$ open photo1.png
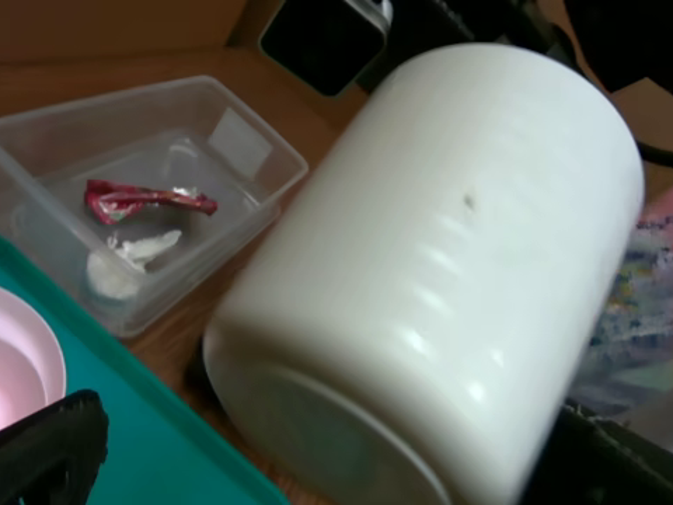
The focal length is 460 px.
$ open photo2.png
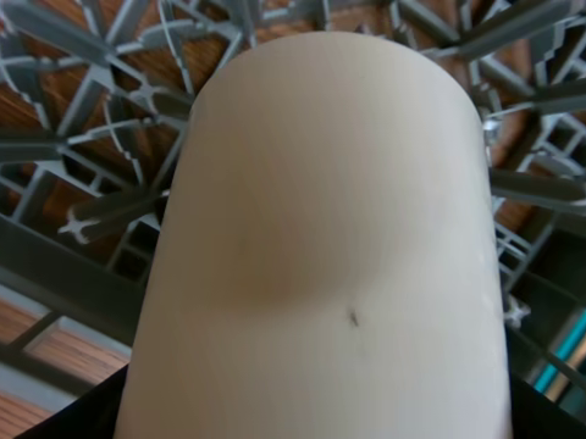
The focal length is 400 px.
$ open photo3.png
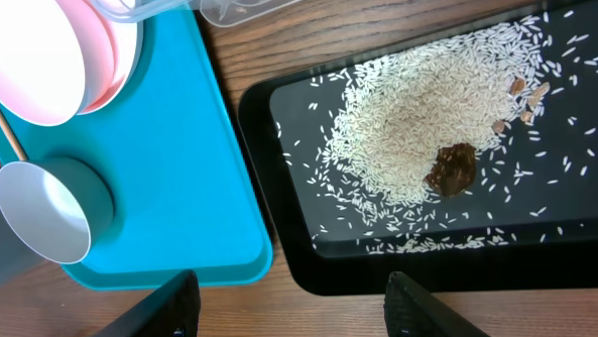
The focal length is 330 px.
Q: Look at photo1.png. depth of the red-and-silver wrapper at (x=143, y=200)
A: 49.3 centimetres.
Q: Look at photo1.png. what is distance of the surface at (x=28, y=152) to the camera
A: 40.0 centimetres.
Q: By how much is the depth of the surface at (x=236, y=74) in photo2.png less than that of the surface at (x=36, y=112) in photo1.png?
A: 29.5 centimetres.
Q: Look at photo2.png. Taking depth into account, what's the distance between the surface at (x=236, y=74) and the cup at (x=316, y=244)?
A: 4.4 centimetres.
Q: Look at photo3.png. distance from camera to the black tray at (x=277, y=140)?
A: 27.9 centimetres.
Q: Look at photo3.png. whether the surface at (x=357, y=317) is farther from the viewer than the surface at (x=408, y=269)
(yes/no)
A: Yes.
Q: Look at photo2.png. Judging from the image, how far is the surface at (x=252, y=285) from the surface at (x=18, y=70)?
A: 19.0 centimetres.
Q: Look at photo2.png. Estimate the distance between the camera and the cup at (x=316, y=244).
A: 6.3 centimetres.
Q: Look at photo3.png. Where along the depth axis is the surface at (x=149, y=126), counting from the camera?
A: 30.9 centimetres.
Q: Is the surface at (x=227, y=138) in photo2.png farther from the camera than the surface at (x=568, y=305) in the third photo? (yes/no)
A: No.
